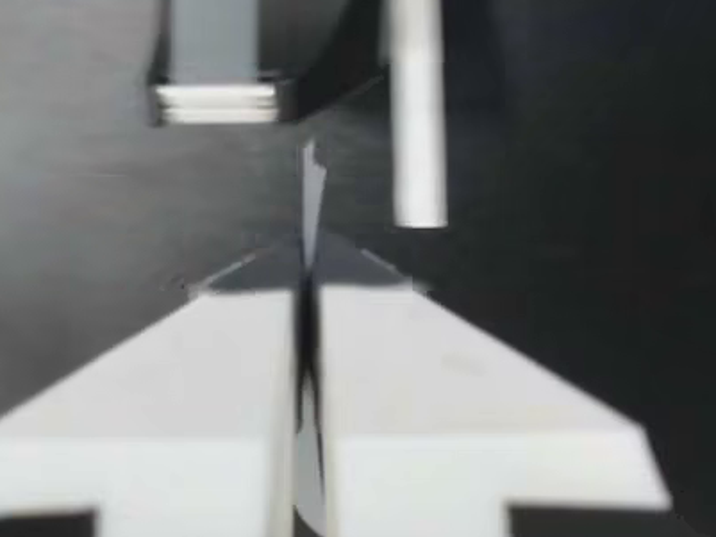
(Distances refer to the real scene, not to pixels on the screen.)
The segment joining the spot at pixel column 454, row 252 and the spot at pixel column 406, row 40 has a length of 6 centimeters.
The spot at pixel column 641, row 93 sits 27 centimeters from the camera.
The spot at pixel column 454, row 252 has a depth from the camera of 30 centimeters.
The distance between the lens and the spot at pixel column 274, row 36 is 25 centimeters.
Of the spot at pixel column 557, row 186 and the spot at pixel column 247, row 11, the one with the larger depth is the spot at pixel column 557, row 186.
